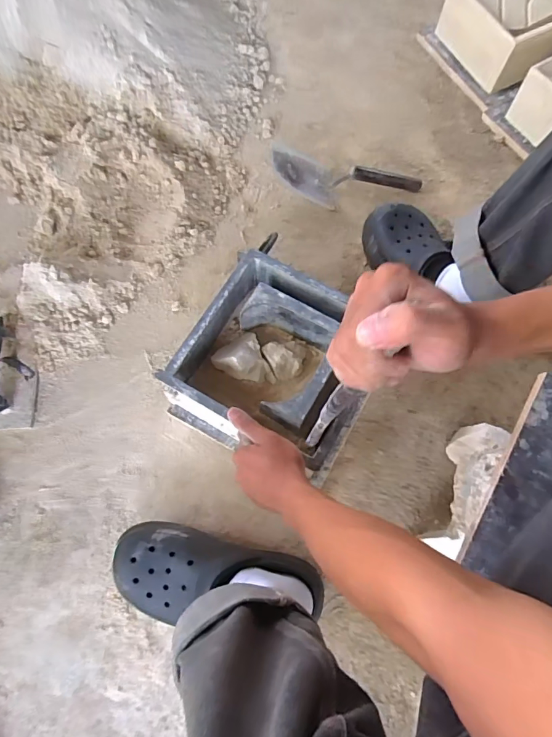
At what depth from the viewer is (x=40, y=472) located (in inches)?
25.58

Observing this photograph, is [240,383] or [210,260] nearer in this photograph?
[240,383]

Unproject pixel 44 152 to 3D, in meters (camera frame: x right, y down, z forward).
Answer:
(-0.419, -0.389, 0.779)

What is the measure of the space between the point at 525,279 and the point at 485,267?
0.159ft

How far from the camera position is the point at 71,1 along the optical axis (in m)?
0.719

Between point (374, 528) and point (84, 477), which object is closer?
point (374, 528)

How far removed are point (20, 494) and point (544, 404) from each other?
0.722 metres

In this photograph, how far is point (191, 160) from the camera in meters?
0.838

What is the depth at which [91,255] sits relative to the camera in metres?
0.746

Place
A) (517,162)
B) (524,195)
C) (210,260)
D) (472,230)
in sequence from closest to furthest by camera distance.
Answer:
(524,195) → (472,230) → (210,260) → (517,162)

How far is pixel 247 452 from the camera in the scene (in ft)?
1.629

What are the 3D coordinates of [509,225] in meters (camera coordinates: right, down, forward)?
(0.285, -0.174, 0.534)

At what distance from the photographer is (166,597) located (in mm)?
522

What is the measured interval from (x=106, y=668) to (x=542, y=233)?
0.763 meters

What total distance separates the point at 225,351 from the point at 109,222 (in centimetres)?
37.7

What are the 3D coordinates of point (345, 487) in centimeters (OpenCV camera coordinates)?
(10.3, 17.7, 63.7)

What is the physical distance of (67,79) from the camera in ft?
2.665

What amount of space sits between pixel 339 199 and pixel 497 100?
0.422 meters

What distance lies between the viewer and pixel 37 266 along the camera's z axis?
0.677 m

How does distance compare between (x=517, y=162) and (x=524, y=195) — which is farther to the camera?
(x=517, y=162)

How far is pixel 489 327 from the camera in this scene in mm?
284

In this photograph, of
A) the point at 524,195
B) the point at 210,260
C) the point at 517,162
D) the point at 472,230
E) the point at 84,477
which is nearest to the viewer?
the point at 524,195

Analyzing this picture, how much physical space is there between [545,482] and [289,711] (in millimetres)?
380
